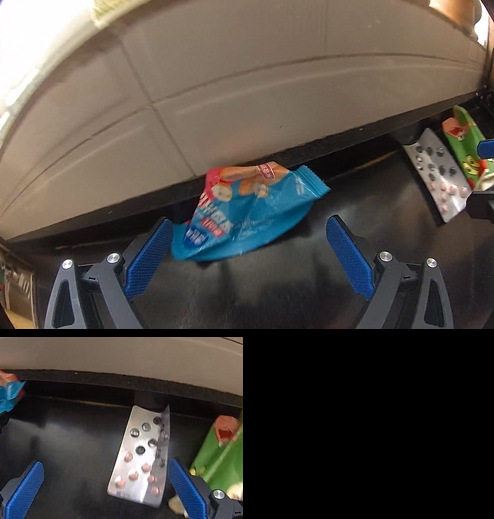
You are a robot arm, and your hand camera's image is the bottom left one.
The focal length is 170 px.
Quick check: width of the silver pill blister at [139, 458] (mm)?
53 mm or so.
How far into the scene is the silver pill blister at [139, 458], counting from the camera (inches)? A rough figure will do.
Its depth is about 7 in.
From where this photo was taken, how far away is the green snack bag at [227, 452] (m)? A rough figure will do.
0.12 m from the camera.
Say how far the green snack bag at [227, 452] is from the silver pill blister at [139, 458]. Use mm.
roughly 95 mm
